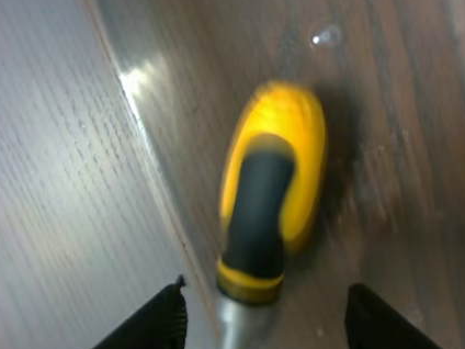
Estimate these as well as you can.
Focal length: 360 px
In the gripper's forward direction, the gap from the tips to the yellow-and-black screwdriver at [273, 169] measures 3 centimetres.
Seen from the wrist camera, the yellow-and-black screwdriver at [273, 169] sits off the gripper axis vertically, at 3 centimetres up.
